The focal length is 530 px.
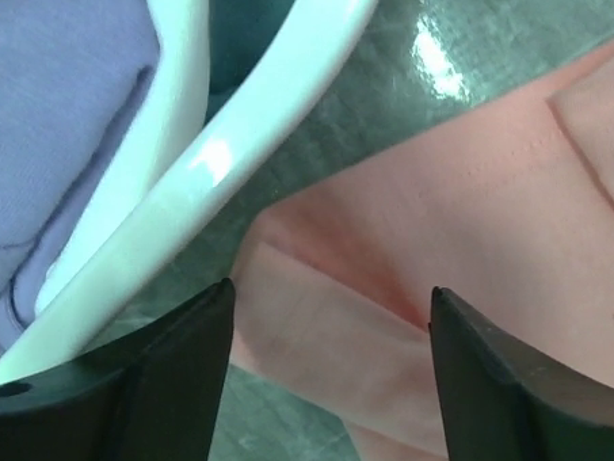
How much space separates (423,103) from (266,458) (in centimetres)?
13.4

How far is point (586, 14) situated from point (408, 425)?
13.8 cm

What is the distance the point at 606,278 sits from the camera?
157 millimetres

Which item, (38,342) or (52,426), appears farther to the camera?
(38,342)

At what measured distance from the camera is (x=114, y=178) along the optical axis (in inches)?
3.98

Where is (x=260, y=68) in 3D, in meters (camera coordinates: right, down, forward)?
(-0.007, -0.024, 0.079)

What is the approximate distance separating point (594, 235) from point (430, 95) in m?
0.07

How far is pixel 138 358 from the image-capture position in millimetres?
94

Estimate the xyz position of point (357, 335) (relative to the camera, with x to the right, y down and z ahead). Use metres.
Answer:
(0.016, 0.033, 0.167)

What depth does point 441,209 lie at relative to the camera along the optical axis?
16.1cm

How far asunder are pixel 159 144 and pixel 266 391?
11.5cm

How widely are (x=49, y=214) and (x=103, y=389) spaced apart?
46 millimetres

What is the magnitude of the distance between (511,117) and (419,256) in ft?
0.17

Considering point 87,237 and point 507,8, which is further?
point 507,8

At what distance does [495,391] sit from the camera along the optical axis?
79 millimetres

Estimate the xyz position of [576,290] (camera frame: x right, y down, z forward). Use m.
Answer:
(0.084, 0.019, 0.159)

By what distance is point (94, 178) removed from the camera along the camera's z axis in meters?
0.11

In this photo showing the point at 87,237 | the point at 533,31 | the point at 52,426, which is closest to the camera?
the point at 52,426

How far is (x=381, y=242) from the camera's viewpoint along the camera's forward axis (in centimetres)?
16.6

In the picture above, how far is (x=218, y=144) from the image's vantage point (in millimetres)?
82

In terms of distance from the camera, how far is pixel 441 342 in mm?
128

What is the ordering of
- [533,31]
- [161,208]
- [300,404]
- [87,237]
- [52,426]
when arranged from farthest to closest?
[300,404]
[533,31]
[87,237]
[161,208]
[52,426]

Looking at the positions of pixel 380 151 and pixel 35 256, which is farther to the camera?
pixel 380 151
